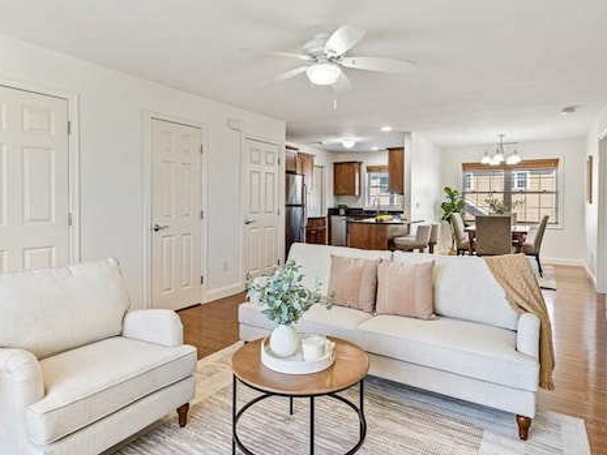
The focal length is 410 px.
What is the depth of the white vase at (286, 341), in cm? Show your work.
Endpoints: (284, 324), (284, 358)
Actual size ≈ 16.2 cm
Apparent size = 358 - 324 = 34 px
Distance from the camera = focal length * actual size / apparent size = 410 * 16.2 / 34 = 195.4 cm
